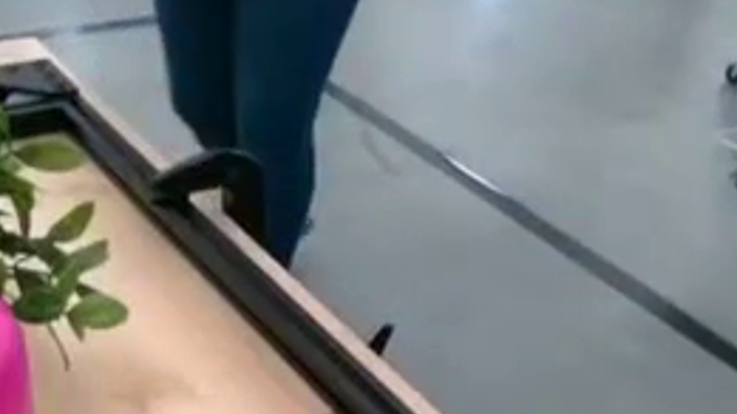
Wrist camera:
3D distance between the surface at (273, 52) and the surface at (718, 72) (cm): 248.5
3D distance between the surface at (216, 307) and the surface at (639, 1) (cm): 385.3
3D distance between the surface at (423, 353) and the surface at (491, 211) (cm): 63.1
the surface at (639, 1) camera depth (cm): 403.8
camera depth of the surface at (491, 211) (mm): 2388
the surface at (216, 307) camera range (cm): 52.4
